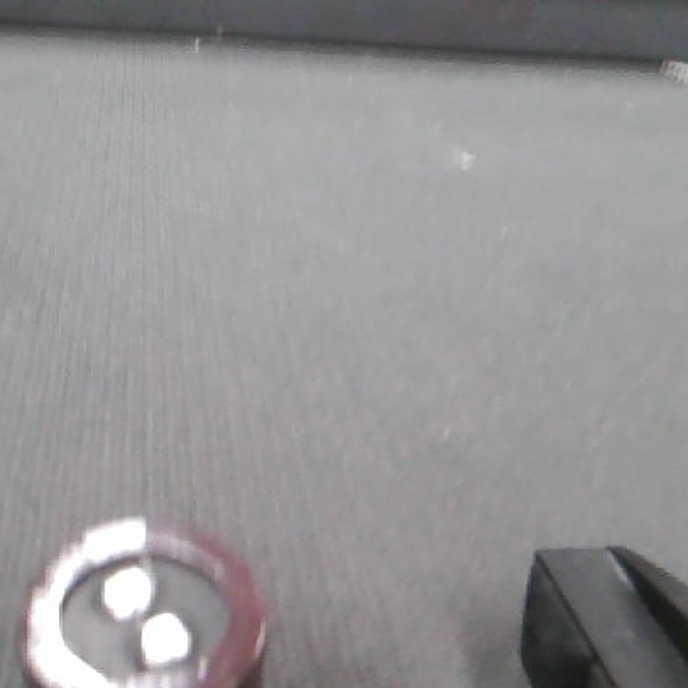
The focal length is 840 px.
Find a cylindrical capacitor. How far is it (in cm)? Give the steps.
Location: (142, 634)
Edge pixels: (24, 665), (261, 665)
Size in pixels = 261 − 24 = 237 px
Physical size ≈ 2.7 cm
Distance = focal length × physical size ÷ size in pixels = 840 × 2.7 ÷ 237 = 9.6 cm
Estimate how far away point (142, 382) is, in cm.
20.7
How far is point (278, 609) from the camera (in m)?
0.15
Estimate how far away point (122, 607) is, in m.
0.10
